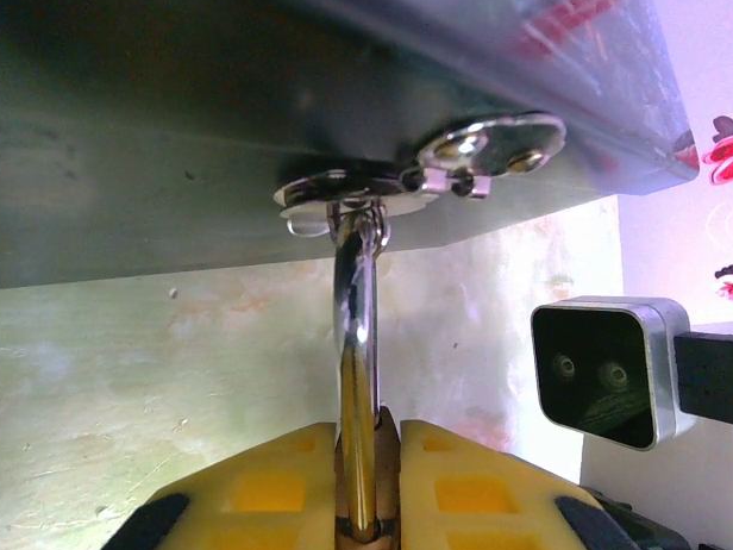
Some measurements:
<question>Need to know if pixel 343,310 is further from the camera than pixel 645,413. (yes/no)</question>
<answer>No</answer>
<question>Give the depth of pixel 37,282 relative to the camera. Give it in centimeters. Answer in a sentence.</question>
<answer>From the lens, pixel 37,282 is about 10.1 cm away.</answer>
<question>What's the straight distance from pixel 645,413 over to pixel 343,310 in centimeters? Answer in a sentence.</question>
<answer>The 3D distance between pixel 645,413 and pixel 343,310 comes to 11.3 cm.</answer>
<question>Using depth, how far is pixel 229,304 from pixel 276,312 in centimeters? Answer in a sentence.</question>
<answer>From pixel 229,304 to pixel 276,312 it is 1.8 cm.</answer>
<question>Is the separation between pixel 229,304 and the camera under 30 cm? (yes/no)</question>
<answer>Yes</answer>
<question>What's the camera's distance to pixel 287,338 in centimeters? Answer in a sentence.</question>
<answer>The distance from the camera to pixel 287,338 is 15.8 cm.</answer>
